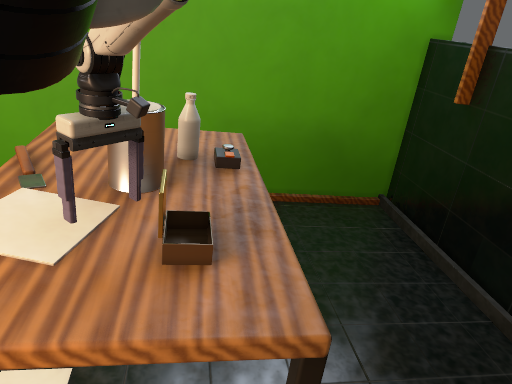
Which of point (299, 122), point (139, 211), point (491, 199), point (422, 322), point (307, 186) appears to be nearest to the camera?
point (139, 211)

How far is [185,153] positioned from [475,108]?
1.756m

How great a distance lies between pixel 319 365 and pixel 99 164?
0.788 metres

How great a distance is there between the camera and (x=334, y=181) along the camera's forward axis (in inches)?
115.43

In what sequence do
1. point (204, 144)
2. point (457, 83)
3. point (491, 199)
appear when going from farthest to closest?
point (457, 83)
point (491, 199)
point (204, 144)

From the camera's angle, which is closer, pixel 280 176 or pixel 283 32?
pixel 283 32

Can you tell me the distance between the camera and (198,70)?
8.046 feet

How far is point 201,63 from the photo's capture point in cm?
243.8

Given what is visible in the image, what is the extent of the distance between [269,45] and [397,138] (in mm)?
1159

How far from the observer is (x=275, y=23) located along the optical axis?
2407 millimetres

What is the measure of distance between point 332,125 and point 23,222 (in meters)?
2.269

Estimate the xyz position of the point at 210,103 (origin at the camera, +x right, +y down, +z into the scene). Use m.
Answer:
(-0.296, -0.575, 2.549)

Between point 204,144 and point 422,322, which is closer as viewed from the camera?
point 204,144

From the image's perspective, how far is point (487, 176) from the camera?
2058 millimetres

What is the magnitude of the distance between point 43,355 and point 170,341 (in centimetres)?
16.5

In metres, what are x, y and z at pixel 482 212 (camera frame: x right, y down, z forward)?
(1.202, 0.109, 2.081)

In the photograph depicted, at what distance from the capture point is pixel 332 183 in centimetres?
293.6

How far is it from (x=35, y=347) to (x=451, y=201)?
232.0cm

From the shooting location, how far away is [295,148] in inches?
109.15

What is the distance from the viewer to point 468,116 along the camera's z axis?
2.215 metres

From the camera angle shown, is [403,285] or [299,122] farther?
[299,122]

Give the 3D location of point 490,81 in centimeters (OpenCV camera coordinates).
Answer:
(123.6, -58.2, 206.6)

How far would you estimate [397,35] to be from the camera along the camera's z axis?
2.552 meters
